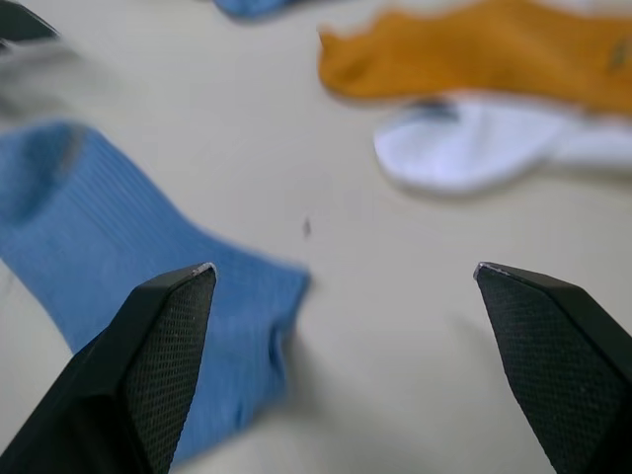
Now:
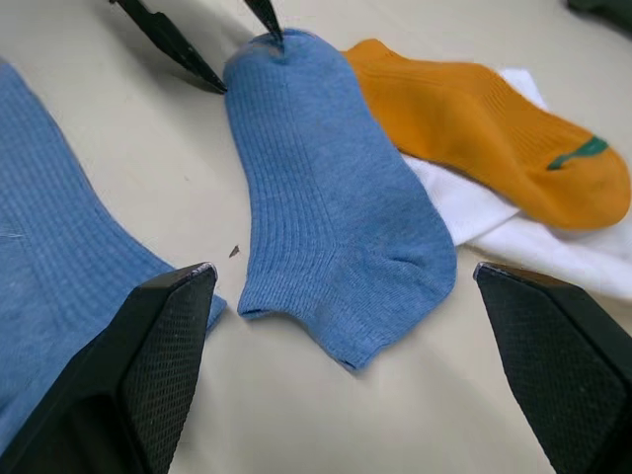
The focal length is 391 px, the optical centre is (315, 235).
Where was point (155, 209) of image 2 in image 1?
[229, 207]
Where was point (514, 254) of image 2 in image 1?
[592, 161]
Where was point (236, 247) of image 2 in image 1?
[307, 220]
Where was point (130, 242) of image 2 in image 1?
[214, 235]
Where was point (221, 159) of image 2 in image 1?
[275, 152]
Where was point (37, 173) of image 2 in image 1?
[128, 200]
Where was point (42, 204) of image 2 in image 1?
[138, 223]
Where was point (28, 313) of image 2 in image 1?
hidden
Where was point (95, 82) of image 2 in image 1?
[156, 120]
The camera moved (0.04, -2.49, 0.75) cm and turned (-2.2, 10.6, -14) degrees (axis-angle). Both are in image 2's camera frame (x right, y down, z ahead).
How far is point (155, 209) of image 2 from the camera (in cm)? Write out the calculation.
Same point in image 1: (229, 207)
Lens distortion: small
Without the rotation = (229, 207) rotated by (2.2, -10.6, 14) degrees = (161, 159)
Parallax in y = 159 - 209 = -50 px
Pixels from centre = 159 - 235 = -76 px
Depth = (focal length × move down - pixels from centre × move ahead) / parallax = (391 × (-2.49) - (-76) × 0.75) / (-50) = (-973.59 - (-57)) / (-50) = -916.59 / (-50) = 18.3 cm
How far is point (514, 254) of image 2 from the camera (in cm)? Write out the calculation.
Same point in image 1: (592, 161)
Lens distortion: small
Without the rotation = (592, 161) rotated by (2.2, -10.6, 14) degrees = (506, 208)
Parallax in y = 208 - 254 = -46 px
Pixels from centre = 208 - 235 = -27 px
Depth = (focal length × move down - pixels from centre × move ahead) / parallax = (391 × (-2.49) - (-27) × 0.75) / (-46) = (-973.59 - (-20.25)) / (-46) = -953.34 / (-46) = 20.7 cm
